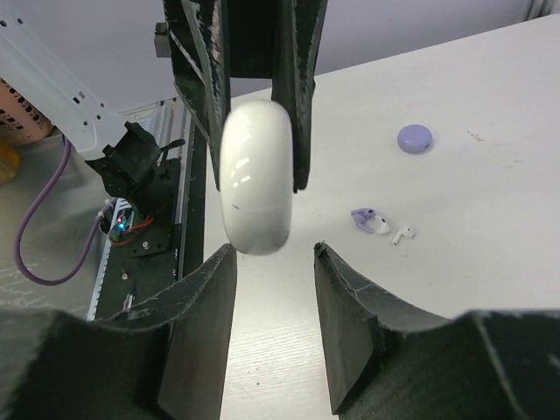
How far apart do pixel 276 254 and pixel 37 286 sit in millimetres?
377

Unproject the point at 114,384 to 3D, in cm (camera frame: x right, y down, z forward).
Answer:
(-2.2, 2.3, 4.4)

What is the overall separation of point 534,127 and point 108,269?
2.172ft

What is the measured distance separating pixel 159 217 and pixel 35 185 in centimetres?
33.8

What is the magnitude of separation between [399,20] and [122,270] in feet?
2.247

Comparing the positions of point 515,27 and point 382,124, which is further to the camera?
point 515,27

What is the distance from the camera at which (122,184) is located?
1.506 ft

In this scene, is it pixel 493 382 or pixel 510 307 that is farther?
pixel 510 307

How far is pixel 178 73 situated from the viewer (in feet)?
0.510

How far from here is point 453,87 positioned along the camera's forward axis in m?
0.583

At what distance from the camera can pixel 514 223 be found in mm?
416

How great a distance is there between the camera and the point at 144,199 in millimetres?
513

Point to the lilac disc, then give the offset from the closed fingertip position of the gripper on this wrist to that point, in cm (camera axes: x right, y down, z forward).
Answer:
[414,138], offset (20.3, -12.5, 36.1)

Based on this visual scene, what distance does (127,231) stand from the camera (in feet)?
1.750

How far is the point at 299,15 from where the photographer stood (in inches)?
4.56

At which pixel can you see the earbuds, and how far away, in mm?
(381, 227), 445 mm

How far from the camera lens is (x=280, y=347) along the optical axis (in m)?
0.391

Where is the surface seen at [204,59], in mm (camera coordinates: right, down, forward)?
(-26, -52, 116)

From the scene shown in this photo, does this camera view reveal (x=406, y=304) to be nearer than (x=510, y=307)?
Yes
